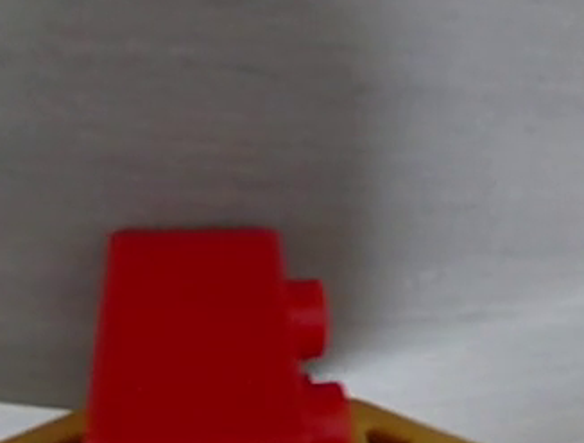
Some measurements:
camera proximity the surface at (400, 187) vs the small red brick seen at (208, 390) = the small red brick seen at (208, 390)
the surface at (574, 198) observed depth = 9 centimeters
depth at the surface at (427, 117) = 8 centimeters
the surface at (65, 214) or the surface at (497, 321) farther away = the surface at (497, 321)
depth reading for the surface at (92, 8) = 7 centimeters
